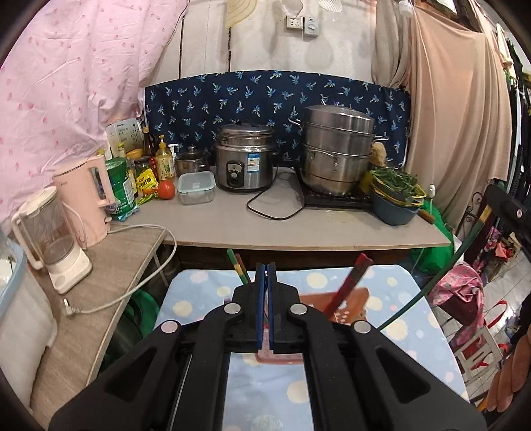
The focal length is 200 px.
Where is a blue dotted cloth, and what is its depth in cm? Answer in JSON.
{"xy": [206, 298], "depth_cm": 43.7}
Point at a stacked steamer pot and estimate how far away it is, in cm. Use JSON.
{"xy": [337, 149], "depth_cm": 63.8}
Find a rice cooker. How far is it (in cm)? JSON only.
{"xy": [244, 159], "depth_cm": 73.7}
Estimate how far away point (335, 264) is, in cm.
62.2
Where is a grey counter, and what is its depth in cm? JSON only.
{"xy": [299, 229], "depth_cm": 62.9}
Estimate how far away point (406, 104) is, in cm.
79.2
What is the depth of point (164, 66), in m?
0.821
